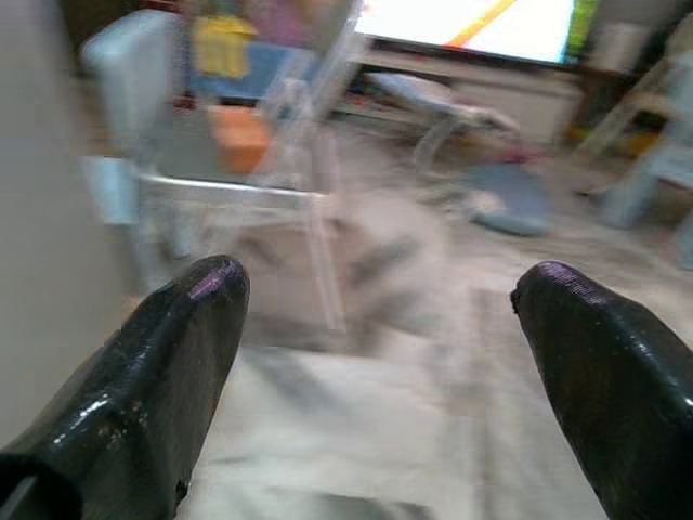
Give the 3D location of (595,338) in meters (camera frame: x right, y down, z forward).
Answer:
(0.042, 0.014, 0.074)

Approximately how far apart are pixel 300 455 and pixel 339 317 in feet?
1.25

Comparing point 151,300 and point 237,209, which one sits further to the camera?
point 237,209

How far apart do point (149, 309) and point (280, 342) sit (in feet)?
3.40

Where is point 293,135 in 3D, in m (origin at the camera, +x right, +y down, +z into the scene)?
(-0.096, -0.214, 0.787)

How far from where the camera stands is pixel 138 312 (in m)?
0.07

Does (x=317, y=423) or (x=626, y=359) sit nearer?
(x=626, y=359)

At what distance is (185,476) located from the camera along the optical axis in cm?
7.7

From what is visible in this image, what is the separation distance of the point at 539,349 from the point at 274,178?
79.8 cm

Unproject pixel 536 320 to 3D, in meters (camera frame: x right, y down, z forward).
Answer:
(0.040, 0.014, 0.094)

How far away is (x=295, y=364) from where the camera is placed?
1.03 m

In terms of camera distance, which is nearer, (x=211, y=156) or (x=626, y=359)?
(x=626, y=359)

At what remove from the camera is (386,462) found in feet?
2.87

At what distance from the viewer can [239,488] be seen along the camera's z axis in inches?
32.34

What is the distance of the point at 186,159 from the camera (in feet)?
3.01

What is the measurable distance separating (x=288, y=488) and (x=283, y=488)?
0.033ft

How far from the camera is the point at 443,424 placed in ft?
3.10

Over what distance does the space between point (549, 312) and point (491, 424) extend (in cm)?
97.6

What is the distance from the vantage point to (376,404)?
0.97 meters

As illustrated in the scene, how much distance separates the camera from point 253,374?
995mm

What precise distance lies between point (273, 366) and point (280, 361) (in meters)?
0.02
